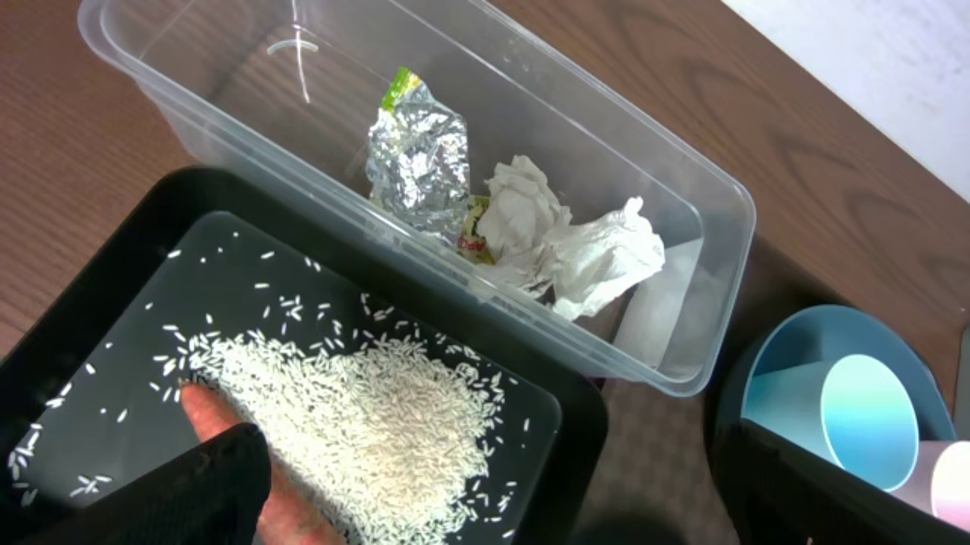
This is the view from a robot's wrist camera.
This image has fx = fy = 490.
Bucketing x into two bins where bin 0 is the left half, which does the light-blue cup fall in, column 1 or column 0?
column 1

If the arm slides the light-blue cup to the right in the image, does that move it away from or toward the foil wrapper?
away from

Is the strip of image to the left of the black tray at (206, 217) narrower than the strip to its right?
yes

